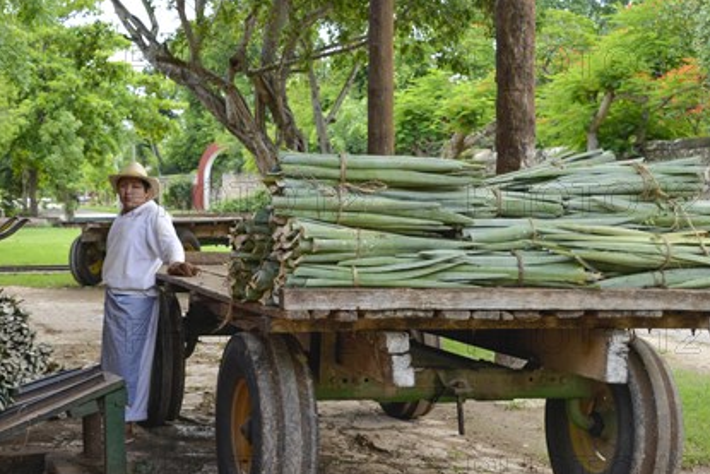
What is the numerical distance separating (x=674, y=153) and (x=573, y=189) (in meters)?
21.0

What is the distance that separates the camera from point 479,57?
29.3 metres

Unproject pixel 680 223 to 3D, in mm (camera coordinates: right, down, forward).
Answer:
(1519, -64, 5566)

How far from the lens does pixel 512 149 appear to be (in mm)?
8027

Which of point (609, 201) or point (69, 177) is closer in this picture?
point (609, 201)

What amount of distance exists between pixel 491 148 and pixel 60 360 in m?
20.3

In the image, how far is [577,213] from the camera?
216 inches

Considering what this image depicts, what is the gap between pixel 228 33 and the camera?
79.1 ft

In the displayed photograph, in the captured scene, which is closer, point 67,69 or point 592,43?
point 592,43

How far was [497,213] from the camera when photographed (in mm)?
5375

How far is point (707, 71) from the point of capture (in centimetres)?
2510

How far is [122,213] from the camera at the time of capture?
790 centimetres

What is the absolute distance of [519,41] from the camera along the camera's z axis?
8.10 meters

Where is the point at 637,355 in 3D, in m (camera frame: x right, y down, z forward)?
(1.37, 0.57, 5.76)

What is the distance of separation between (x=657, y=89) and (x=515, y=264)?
71.0 feet

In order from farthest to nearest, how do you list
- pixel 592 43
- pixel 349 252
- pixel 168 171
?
1. pixel 168 171
2. pixel 592 43
3. pixel 349 252

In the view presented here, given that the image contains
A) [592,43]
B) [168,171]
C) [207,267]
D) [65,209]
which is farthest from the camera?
[168,171]

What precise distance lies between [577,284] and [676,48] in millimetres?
22526

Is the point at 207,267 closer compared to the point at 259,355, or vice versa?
the point at 259,355

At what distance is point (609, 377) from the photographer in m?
5.41

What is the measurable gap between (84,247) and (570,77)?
41.1ft

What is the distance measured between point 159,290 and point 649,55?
20.6 m

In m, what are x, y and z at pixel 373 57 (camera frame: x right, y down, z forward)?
(0.16, -1.58, 10.36)
